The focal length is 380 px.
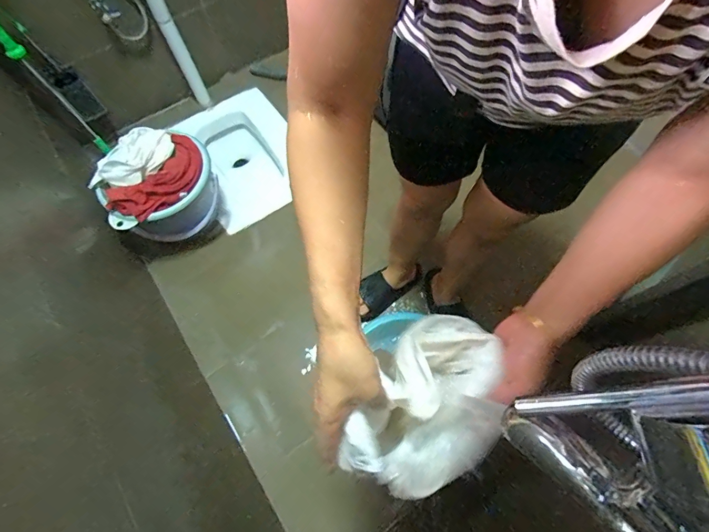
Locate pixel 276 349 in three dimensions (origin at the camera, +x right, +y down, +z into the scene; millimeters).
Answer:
(-230, 245, 1104)

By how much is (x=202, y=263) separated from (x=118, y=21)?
2.464 feet

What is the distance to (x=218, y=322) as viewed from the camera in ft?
4.14

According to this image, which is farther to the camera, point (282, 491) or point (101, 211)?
point (101, 211)

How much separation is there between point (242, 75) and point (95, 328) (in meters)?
1.11

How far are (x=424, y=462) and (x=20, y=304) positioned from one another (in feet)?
3.29

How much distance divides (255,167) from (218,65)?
404 millimetres

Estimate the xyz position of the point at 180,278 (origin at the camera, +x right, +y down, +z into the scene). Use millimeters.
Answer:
(-543, 40, 1173)

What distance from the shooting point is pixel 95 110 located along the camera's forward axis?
4.104ft

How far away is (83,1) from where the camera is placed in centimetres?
110.8

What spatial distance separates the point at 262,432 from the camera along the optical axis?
0.98m

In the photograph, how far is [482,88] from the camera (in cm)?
31.2

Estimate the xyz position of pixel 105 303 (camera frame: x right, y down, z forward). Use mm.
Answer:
(-693, 105, 1048)

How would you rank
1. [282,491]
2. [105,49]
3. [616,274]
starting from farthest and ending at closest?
[105,49]
[282,491]
[616,274]

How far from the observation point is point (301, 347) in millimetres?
1111

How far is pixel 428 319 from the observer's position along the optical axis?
466 mm

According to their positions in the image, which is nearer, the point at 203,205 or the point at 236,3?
the point at 203,205

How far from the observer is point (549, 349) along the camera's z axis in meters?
0.38

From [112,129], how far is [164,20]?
41.5 cm

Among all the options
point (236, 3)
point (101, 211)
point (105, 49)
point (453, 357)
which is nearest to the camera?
point (453, 357)

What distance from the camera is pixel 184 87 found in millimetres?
1437

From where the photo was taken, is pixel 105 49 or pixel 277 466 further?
pixel 105 49

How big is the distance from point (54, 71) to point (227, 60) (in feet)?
1.92
